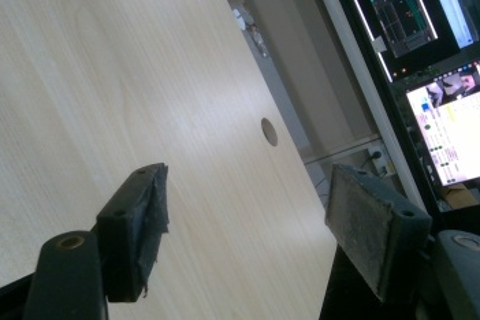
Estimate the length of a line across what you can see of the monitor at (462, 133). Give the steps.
Real size ≈ 47.3 cm
Opposite edges: (441, 74), (478, 176)
Apparent size = √((478 − 441)² + (176 − 74)²) = 109 px
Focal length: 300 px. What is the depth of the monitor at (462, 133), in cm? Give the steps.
Distance from the camera = focal length × real size / apparent size = 300 × 47.3 / 109 = 130.2 cm
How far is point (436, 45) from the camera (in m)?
1.323
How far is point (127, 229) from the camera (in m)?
0.068
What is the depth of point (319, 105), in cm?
183.7
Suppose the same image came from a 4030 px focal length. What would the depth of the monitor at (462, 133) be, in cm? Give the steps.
Distance from the camera = focal length × real size / apparent size = 4030 × 47.3 / 109 = 1748.8 cm
